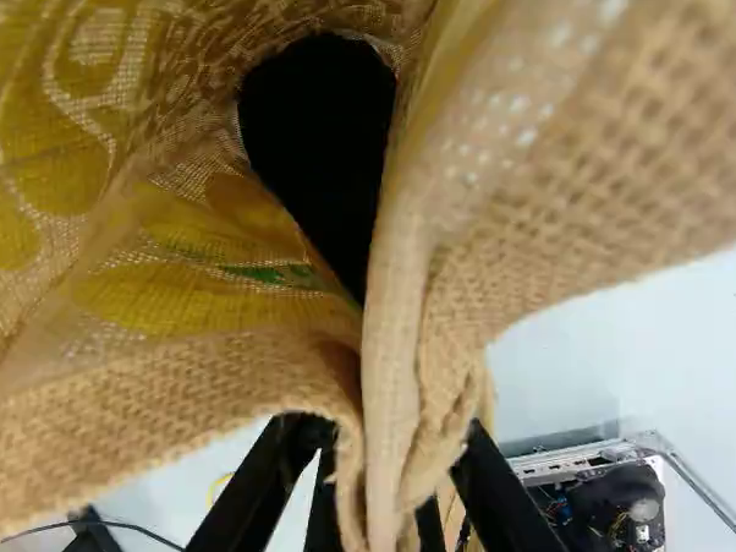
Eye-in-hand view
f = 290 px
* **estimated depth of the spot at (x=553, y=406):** 636mm
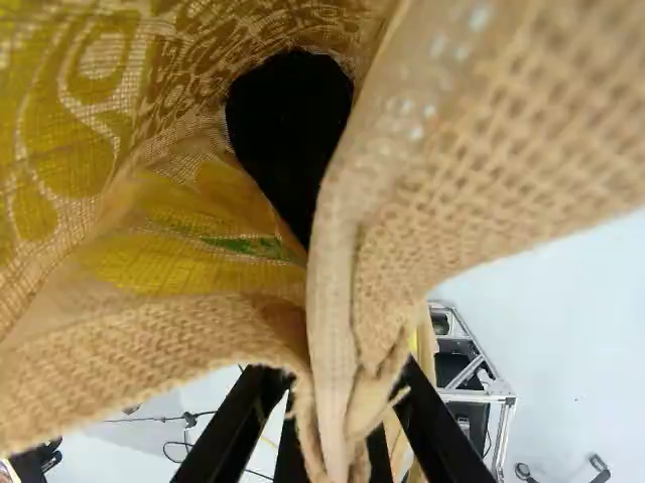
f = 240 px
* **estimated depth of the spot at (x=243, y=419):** 96mm
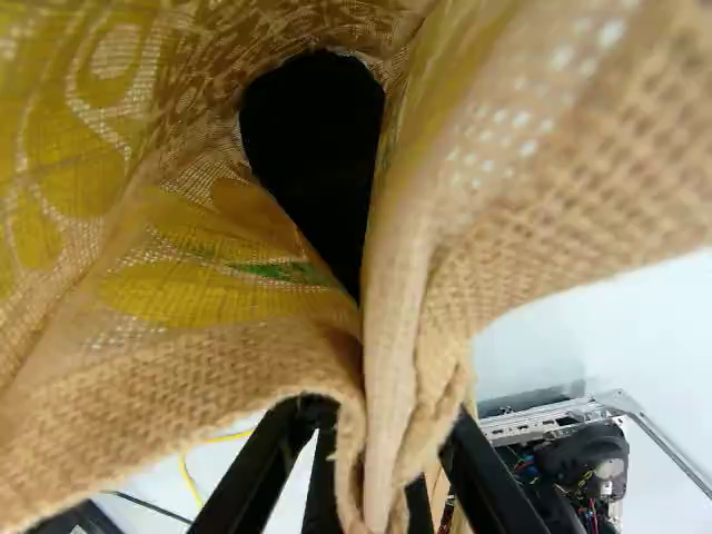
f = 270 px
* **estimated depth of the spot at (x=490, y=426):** 568mm
